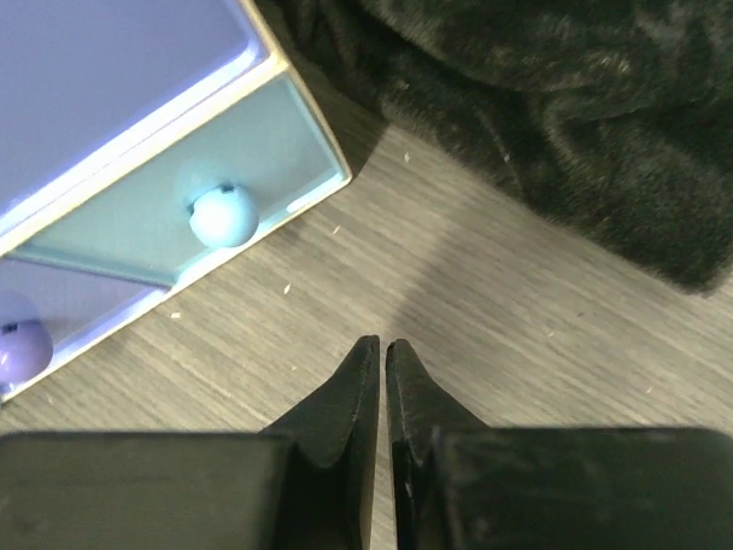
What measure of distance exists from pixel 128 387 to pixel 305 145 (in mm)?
113

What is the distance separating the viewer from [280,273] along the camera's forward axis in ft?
0.614

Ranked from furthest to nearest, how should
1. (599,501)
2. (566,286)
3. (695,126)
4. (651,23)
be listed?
(566,286) > (695,126) > (651,23) > (599,501)

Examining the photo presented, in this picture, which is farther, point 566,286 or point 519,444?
point 566,286

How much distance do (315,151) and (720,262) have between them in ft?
0.406

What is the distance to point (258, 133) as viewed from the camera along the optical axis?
5.01 inches

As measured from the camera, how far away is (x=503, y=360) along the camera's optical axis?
172mm

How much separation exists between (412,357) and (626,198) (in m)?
0.081

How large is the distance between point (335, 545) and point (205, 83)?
0.087 m

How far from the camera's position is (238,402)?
0.184 metres

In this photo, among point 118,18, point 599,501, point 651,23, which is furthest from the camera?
point 651,23

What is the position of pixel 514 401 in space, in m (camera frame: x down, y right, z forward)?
(0.042, 0.049, 0.169)

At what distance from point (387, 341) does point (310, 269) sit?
3.7 cm

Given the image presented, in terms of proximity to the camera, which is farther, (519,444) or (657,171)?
(657,171)

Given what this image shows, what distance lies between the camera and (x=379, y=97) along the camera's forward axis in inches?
6.53

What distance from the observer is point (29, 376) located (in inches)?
6.25

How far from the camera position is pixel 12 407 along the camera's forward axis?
0.197 m

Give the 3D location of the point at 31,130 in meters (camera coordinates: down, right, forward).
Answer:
(-0.026, -0.060, 0.096)

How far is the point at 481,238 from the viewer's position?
0.178m

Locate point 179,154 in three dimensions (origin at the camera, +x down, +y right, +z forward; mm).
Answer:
(-27, -42, 119)

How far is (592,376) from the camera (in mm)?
167

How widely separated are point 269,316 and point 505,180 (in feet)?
0.304

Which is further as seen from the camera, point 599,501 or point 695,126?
point 695,126
